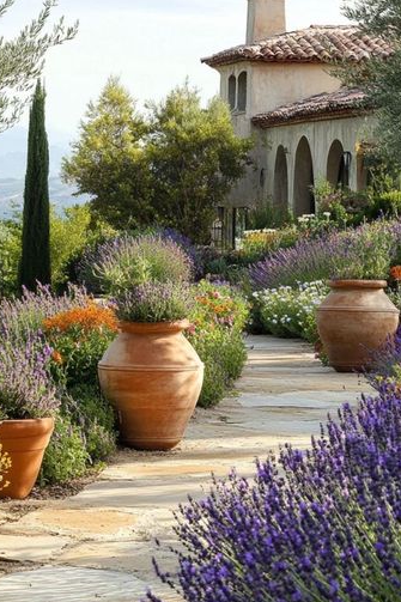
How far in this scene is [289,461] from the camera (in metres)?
4.47

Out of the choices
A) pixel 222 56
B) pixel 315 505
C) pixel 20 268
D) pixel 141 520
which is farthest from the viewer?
pixel 222 56

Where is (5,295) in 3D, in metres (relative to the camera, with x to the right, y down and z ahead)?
(-3.72, -0.11, 24.03)

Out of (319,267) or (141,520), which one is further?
(319,267)

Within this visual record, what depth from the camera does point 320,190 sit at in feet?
85.9

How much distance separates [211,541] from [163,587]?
70 cm

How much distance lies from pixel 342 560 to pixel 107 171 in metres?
29.9

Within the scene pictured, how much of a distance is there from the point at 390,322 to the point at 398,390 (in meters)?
5.39

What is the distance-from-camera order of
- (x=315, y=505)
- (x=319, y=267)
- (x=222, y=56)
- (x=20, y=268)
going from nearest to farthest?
1. (x=315, y=505)
2. (x=319, y=267)
3. (x=20, y=268)
4. (x=222, y=56)

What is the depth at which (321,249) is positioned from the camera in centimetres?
1790

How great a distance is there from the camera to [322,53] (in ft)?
111

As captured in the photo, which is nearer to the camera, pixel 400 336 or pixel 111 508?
pixel 111 508

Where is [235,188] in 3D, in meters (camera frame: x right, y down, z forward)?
(0.98, -3.16, 35.37)

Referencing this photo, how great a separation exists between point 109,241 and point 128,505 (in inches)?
740

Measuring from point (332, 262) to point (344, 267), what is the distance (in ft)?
7.52

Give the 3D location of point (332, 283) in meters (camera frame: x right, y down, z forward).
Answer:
(1.31, -0.18, 12.51)

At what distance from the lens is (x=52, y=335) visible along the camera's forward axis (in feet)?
28.5

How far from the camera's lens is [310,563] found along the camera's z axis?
3.13 m

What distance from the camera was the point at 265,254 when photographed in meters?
22.0

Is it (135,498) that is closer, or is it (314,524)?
(314,524)

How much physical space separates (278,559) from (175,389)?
177 inches

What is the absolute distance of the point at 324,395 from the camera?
1037 centimetres

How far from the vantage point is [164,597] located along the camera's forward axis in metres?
4.58
